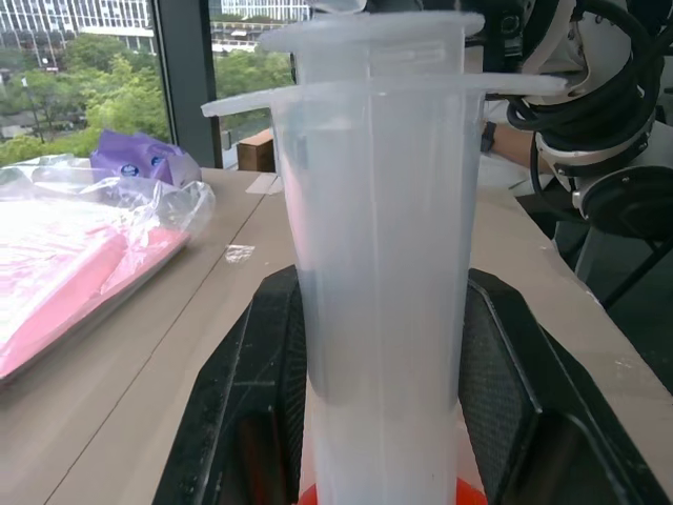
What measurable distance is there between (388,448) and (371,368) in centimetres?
2.0

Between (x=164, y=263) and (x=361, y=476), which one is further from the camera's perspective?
(x=164, y=263)

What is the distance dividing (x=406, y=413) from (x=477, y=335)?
0.075 feet

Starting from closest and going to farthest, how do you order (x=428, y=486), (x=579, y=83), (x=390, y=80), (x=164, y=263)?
1. (x=390, y=80)
2. (x=428, y=486)
3. (x=579, y=83)
4. (x=164, y=263)

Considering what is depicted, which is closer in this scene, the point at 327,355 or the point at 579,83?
the point at 327,355

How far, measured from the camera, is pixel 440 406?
3.32 inches

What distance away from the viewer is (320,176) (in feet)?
0.229

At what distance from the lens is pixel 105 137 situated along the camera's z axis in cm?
50.3

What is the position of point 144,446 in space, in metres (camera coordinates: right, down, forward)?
(-0.107, 0.106, 0.231)

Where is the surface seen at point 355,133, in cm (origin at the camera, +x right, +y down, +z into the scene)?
(0.3, -1.9, 6.6)

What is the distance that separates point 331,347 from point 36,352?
27.1 centimetres

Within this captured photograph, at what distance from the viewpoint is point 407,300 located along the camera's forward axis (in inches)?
2.92

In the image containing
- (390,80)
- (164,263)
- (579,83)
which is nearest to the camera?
(390,80)

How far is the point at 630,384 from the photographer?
29.4 cm

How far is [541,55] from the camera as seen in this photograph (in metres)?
0.157

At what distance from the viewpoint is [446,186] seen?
6.9 cm

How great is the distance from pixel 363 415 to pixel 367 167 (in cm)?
5.0

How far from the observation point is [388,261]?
0.072 metres

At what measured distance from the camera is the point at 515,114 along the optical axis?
24.3 cm

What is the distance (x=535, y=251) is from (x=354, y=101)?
0.467 metres

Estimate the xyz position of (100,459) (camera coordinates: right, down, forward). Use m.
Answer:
(-0.126, 0.109, 0.222)

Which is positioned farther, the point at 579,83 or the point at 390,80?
the point at 579,83

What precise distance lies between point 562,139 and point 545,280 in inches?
8.05
